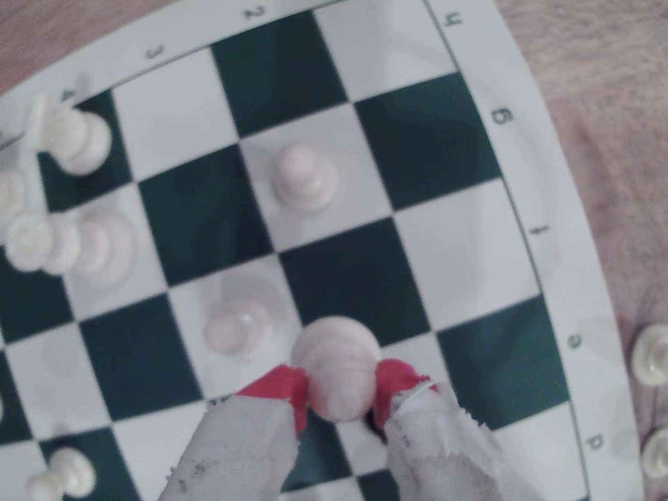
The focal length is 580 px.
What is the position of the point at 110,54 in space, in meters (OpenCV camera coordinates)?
(-0.080, -0.072, 0.182)

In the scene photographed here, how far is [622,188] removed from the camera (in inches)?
6.62

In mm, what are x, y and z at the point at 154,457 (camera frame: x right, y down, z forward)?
(-60, 70, 174)

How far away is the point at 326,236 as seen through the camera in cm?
17.4

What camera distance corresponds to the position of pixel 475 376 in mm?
169

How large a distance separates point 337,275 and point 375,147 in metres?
0.04

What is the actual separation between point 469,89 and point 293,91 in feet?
0.18

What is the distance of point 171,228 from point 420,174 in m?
0.08

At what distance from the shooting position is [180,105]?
179 millimetres

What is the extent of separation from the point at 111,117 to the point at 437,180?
0.366 feet

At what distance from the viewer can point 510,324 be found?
16.9 cm

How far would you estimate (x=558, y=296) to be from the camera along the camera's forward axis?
0.17 meters

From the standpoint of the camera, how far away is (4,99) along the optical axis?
18.6cm

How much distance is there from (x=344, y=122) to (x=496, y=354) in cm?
8.6

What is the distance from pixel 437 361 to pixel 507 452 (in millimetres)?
40

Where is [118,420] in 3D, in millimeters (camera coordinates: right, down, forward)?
(-73, 58, 175)

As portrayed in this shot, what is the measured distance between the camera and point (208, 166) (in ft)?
0.58

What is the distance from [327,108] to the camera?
6.91 inches
